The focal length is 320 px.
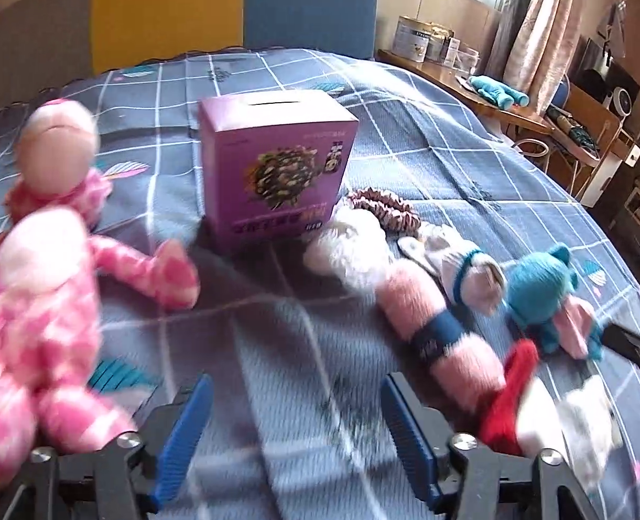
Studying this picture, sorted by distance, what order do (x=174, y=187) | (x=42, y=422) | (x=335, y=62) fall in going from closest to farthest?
(x=42, y=422) < (x=174, y=187) < (x=335, y=62)

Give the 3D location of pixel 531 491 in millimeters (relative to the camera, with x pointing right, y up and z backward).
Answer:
(60, -60, -56)

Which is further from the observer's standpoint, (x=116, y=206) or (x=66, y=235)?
(x=116, y=206)

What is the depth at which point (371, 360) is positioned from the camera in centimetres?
21.7

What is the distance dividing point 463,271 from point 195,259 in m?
0.216

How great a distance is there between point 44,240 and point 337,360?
20.2 cm

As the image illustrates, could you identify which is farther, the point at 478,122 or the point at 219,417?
the point at 478,122

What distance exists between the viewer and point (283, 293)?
24.3 centimetres

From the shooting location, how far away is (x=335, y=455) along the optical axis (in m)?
0.168

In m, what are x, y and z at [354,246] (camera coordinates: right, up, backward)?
(0.025, 0.010, -0.240)

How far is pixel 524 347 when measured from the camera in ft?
0.635

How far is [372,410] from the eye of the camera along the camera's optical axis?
19.4cm

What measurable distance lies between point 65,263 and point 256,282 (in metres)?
0.141

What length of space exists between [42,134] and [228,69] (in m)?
0.495

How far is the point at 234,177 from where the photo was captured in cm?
20.4

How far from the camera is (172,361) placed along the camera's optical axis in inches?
7.42

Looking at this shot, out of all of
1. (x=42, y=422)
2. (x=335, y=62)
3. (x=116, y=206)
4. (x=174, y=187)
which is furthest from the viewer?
(x=335, y=62)

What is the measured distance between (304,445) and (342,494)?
39 mm

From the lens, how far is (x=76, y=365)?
0.128 meters

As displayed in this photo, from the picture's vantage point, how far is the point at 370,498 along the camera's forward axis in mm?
150

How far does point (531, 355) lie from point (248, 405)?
0.653 feet

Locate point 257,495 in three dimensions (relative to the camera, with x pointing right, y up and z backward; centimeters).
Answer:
(-3.3, -13.1, -14.3)

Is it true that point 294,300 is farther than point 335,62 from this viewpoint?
No
